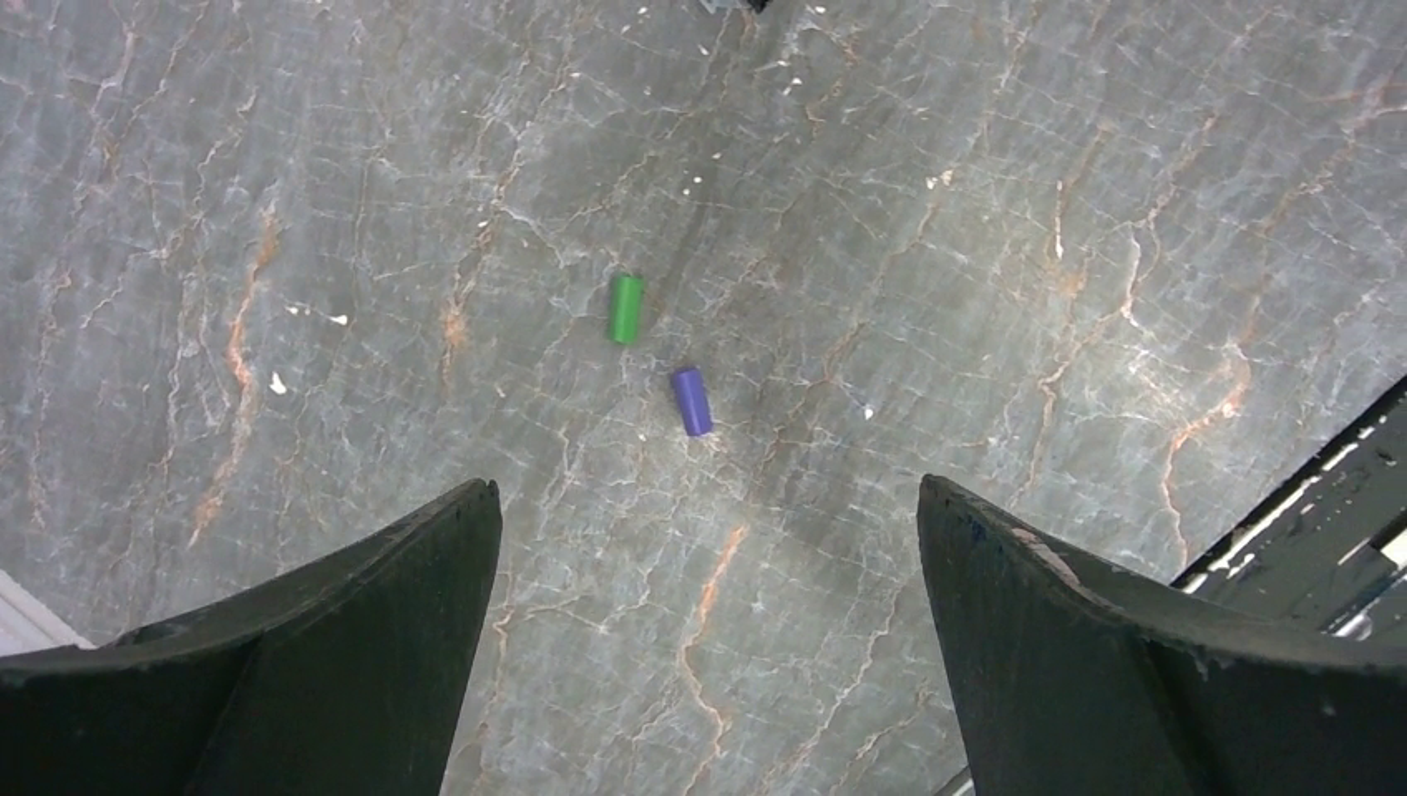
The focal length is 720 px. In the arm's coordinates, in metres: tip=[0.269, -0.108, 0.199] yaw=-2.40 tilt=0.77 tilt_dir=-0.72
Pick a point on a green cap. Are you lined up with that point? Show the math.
Green cap: at (626, 307)
Spot straight below the gripper: (751, 394)
Gap right in the picture ~ -0.056 m
Gap up in the picture ~ 0.040 m
Picture right, in the arm's axes = (cos(yaw), sin(yaw)) = (cos(-2.40), sin(-2.40)) = (-0.737, -0.675)
Picture up, in the arm's axes = (-sin(yaw), cos(yaw)) = (0.675, -0.737)
Move = gap right * picture right + gap up * picture up = -0.056 * (-0.737, -0.675) + 0.040 * (0.675, -0.737) = (0.068, 0.008) m
Goal = tip + move = (0.269, -0.108) + (0.068, 0.008) = (0.337, -0.100) m
Distance to move = sqrt(0.068**2 + 0.008**2) = 0.068 m
Lined up (within 0.02 m)? 0.068 >= 0.02, so no
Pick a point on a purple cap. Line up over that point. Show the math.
Purple cap: at (691, 400)
Spot straight below the gripper: (751, 394)
Gap right in the picture ~ -0.027 m
Gap up in the picture ~ -0.003 m
Picture right, in the arm's axes = (cos(yaw), sin(yaw)) = (cos(-2.40), sin(-2.40)) = (-0.737, -0.675)
Picture up, in the arm's axes = (-sin(yaw), cos(yaw)) = (0.675, -0.737)
Move = gap right * picture right + gap up * picture up = -0.027 * (-0.737, -0.675) + (-0.003) * (0.675, -0.737) = (0.018, 0.020) m
Goal = tip + move = (0.269, -0.108) + (0.018, 0.020) = (0.287, -0.088) m
Distance to move = sqrt(0.018**2 + 0.020**2) = 0.027 m
Lined up before moving (within 0.02 m)? 0.027 >= 0.02, so no
